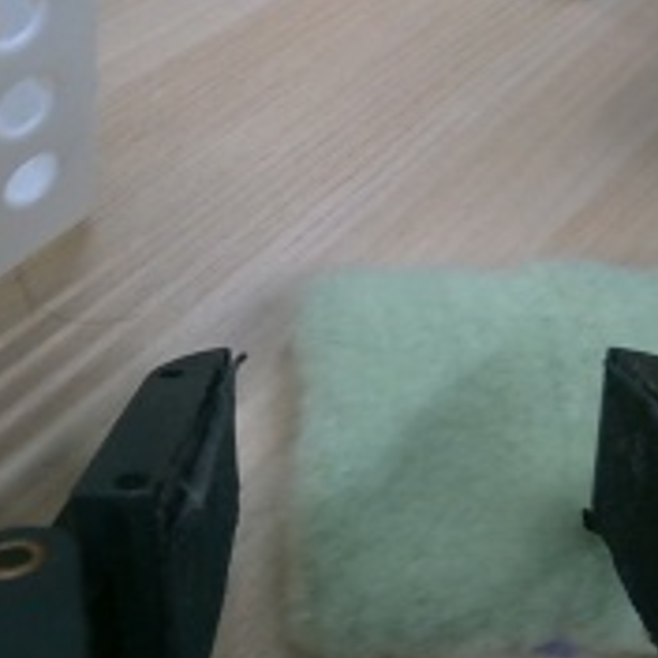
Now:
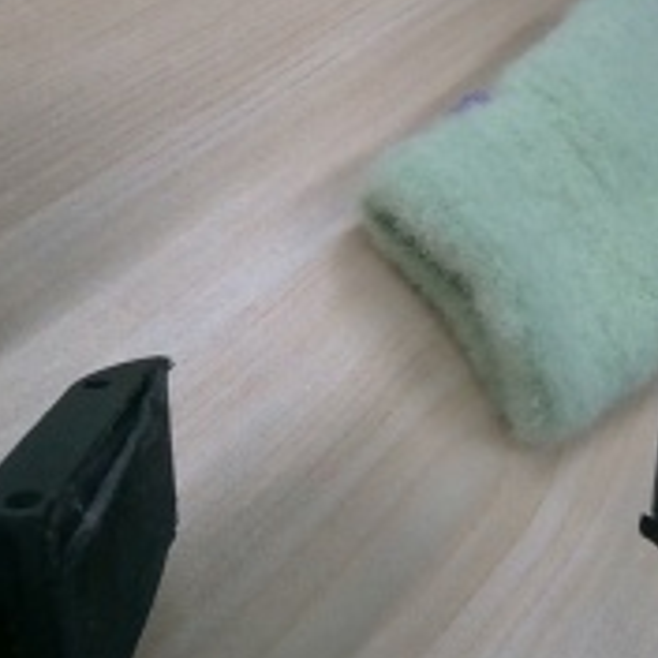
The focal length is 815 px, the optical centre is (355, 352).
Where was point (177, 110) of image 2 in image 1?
[316, 188]
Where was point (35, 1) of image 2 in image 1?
[168, 85]
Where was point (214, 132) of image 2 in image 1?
[354, 208]
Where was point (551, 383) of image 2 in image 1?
out of view
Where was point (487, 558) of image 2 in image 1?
out of view
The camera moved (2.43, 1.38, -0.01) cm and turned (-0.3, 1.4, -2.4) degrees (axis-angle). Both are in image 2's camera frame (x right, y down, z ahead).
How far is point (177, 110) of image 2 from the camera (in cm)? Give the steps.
Same point in image 1: (316, 188)
Lens distortion: small
Corrected for the turn = (316, 188) rotated by (0.3, -1.4, 2.4) degrees = (303, 181)
Shift in x = 303 − 177 = 126 px
Pixels from centre = 303 − 355 = -52 px
Depth = (focal length × move right − pixels from centre × move ahead) ÷ shift = (815 × 2.43 − (-52) × (-0.01)) ÷ 126 = (1980.45 − 0.52) ÷ 126 = 1979.93 ÷ 126 = 15.7 cm
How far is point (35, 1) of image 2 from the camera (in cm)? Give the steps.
Same point in image 1: (168, 85)
Lens distortion: small
Corrected for the turn = (168, 85) rotated by (0.3, -1.4, 2.4) degrees = (158, 71)
Shift in x = 158 − 35 = 123 px
Pixels from centre = 158 − 355 = -197 px
Depth = (focal length × move right − pixels from centre × move ahead) ÷ shift = (815 × 2.43 − (-197) × (-0.01)) ÷ 123 = (1980.45 − 1.97) ÷ 123 = 1978.48 ÷ 123 = 16.1 cm
